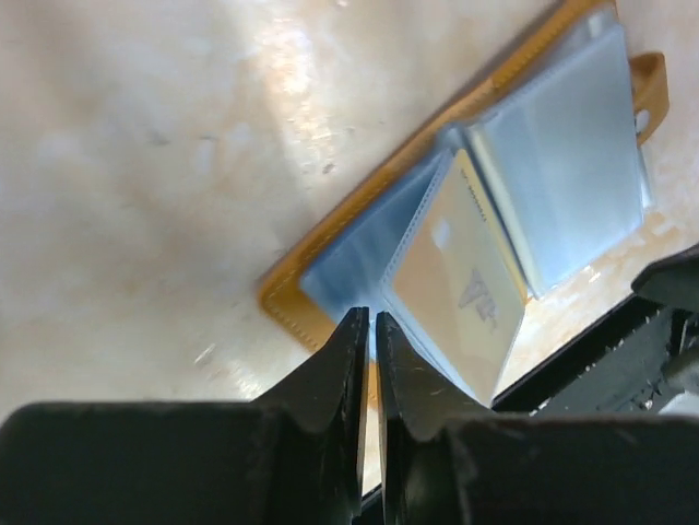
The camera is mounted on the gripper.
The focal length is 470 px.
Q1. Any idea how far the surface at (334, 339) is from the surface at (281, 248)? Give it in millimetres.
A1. About 40 mm

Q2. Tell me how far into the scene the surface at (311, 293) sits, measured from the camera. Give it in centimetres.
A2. About 14.8 cm

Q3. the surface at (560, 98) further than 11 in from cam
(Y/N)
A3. N

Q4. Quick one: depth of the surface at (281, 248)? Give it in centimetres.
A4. About 14.2 cm

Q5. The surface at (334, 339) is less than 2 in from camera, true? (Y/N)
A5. N

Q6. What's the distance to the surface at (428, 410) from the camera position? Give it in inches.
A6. About 2.9 in

